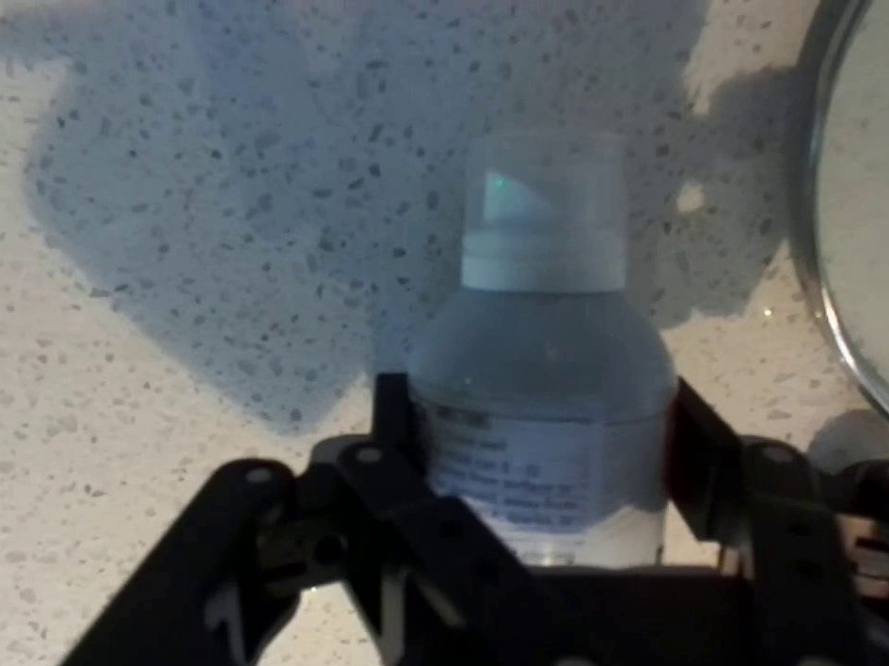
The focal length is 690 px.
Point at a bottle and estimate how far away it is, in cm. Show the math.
Pixel: (541, 368)
Endpoints: (419, 346), (665, 349)
Apparent span = sqrt((665 - 419)**2 + (349 - 346)**2) = 246 px
Physical span ~ 4.9 cm
Depth = focal length * physical span / apparent span = 690 * 4.9 / 246 = 13.7 cm
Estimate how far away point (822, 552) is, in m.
0.09
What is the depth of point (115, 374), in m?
0.17
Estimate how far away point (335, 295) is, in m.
0.17
